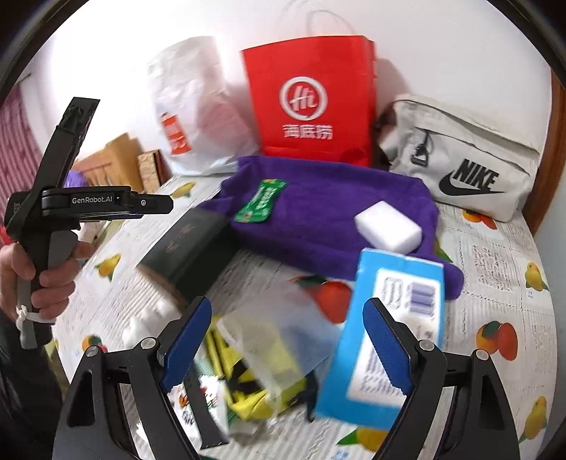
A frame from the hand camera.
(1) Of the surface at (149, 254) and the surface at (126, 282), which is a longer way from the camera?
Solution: The more distant is the surface at (126, 282).
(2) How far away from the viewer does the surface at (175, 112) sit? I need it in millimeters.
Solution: It's roughly 340mm from the lens.
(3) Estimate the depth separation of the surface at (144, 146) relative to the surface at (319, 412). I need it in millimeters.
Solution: My estimate is 623mm.
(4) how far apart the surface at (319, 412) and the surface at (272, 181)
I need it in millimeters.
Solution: That's roughly 373mm.
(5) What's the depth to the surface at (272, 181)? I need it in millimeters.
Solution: 404mm from the camera.
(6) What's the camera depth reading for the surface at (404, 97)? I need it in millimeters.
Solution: The camera is 270mm from the surface at (404, 97).
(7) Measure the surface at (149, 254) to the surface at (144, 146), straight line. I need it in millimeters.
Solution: Approximately 800mm.
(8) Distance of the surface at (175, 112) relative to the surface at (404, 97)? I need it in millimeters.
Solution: The distance is about 429mm.
